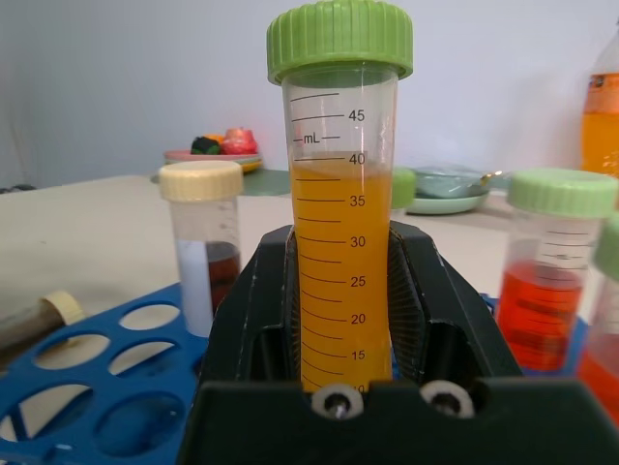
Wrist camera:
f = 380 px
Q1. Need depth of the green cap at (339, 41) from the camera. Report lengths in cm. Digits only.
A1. 7.1

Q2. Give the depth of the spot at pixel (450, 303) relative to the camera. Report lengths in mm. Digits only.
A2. 67

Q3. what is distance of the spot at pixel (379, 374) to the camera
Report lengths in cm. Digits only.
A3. 10.1

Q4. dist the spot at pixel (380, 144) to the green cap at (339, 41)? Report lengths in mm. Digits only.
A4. 23

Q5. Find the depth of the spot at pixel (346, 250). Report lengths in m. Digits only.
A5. 0.087

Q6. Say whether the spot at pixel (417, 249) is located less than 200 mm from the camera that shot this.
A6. Yes.

